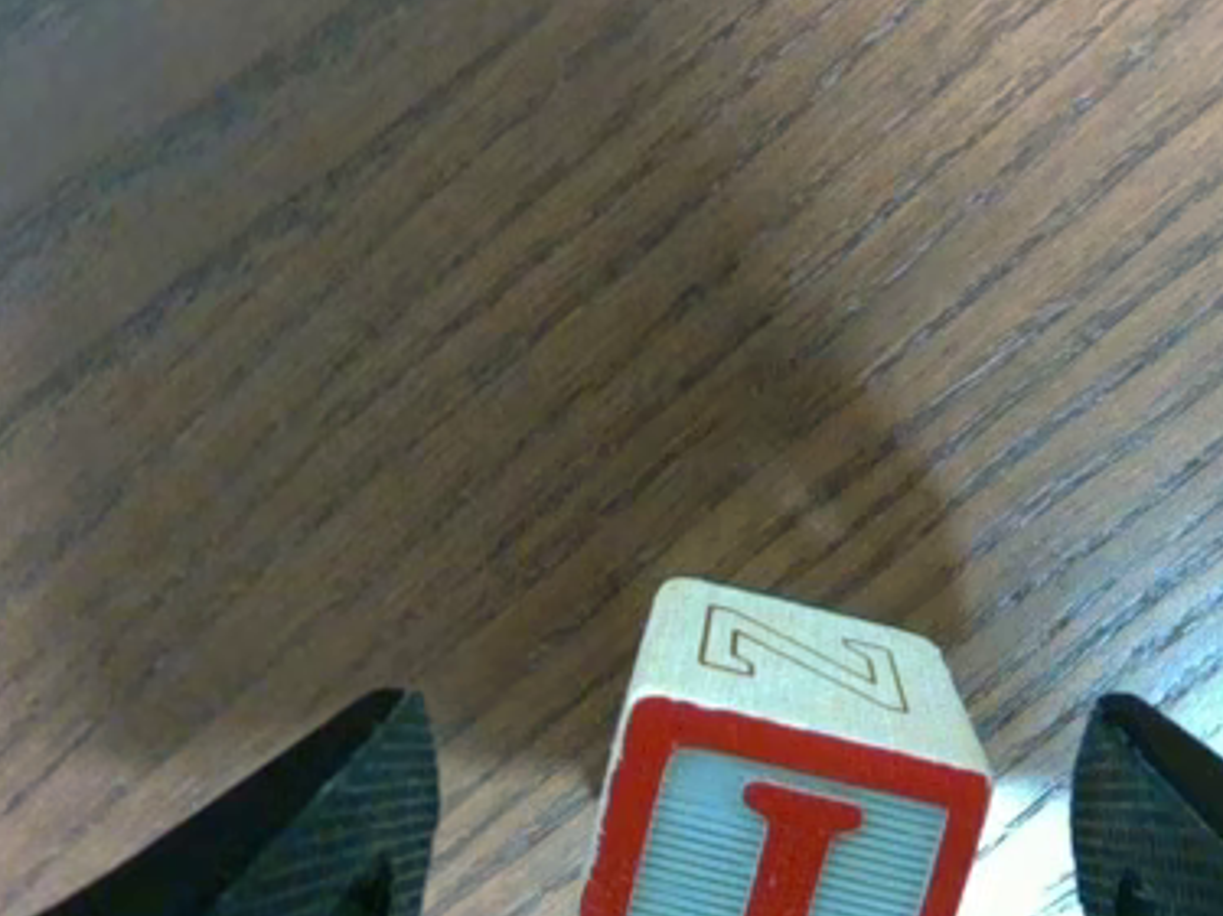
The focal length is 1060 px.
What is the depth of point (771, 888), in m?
0.083
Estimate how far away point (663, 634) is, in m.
0.094
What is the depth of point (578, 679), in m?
0.113
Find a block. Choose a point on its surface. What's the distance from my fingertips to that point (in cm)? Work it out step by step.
Where the fingertips would meet: at (735, 747), depth ≈ 9.5 cm
Block: at (797, 774), depth ≈ 8.2 cm
Ahead = object depth - fingertip depth = 8.2 - 9.5 = -1.3 cm
Right of the fingertips ≈ 0.5 cm
Down from the fingertips ≈ -0.3 cm
Distance = √(ahead² + right² + down²) = √((-1.3)² + 0.5² + (-0.3)²) = 1.4 cm
